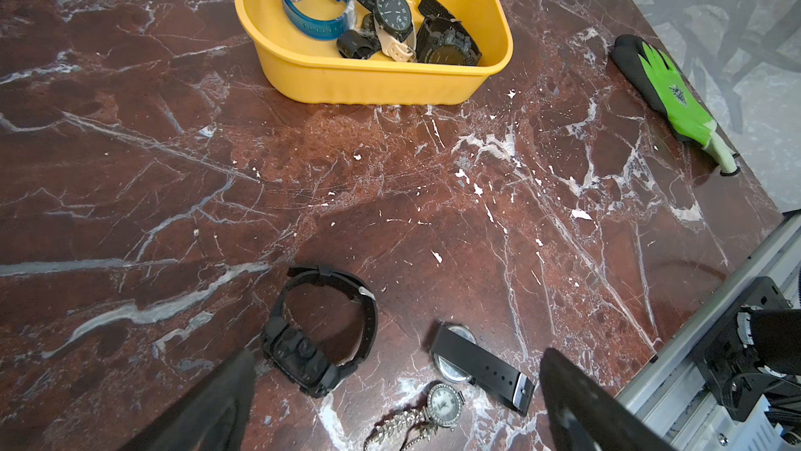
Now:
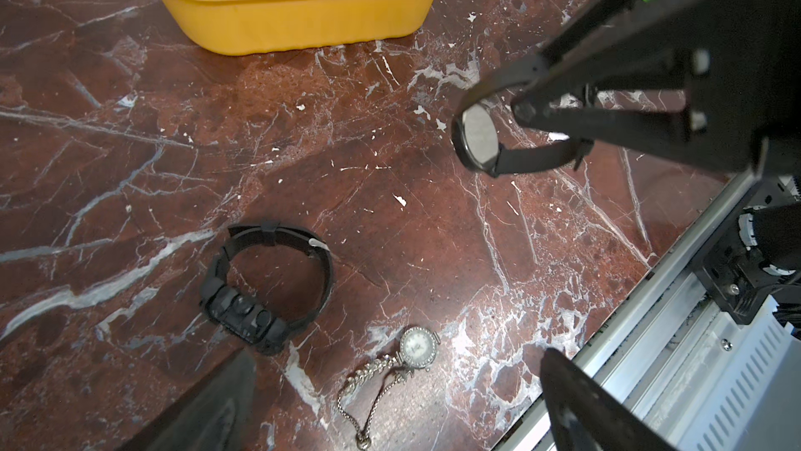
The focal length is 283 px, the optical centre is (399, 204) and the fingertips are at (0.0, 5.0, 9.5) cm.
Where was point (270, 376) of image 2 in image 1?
[304, 415]
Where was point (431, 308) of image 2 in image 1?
[456, 366]
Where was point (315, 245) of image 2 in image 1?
[364, 293]
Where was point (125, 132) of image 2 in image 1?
[202, 160]
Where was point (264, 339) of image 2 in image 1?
[319, 384]
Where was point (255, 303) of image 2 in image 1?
[316, 348]
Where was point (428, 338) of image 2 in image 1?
[454, 397]
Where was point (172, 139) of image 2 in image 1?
[242, 172]
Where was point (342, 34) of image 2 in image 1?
[403, 98]
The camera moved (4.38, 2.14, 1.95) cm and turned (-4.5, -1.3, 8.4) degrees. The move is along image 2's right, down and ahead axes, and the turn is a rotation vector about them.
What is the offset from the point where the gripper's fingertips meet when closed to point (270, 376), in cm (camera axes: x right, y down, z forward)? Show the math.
Match in image 1: (304, 415)
Lens distortion: small
With the camera's turn undone = (304, 415) rotated by (4.5, 1.3, -8.4) degrees = (344, 391)
Parallax in x = 344 − 270 = 74 px
Pixels from centre = 344 − 399 = -55 px
Depth = (focal length × move right − pixels from centre × move ahead) / parallax = (283 × 4.38 − (-55) × 1.95) / 74 = (1239.54 − (-107.25)) / 74 = 1346.79 / 74 = 18.2 cm
Right of the camera ≈ -8.4 cm
Down from the camera ≈ 10.4 cm
From the fingertips = (right, down, depth) − fingertips = (-8.4, 10.4, 18.2) − (0.0, 5.0, 9.5) = (-8.4, 5.4, 8.7) cm
Between the fingers? no
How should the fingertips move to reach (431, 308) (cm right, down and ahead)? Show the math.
Match in image 1: (456, 366)
Lens distortion: small
With the camera's turn undone = (456, 366) rotated by (4.5, 1.3, -8.4) degrees = (481, 329)
Parallax in x = 481 − 431 = 50 px
Pixels from centre = 481 − 399 = 82 px
Depth = (focal length × move right − pixels from centre × move ahead) / parallax = (283 × 4.38 − 82 × 1.95) / 50 = (1239.54 − 159.9) / 50 = 1079.64 / 50 = 21.6 cm
Right of the camera ≈ 2.4 cm
Down from the camera ≈ 7.4 cm
From the fingertips = (right, down, depth) − fingertips = (2.4, 7.4, 21.6) − (0.0, 5.0, 9.5) = (2.4, 2.4, 12.1) cm
Between the fingers? no
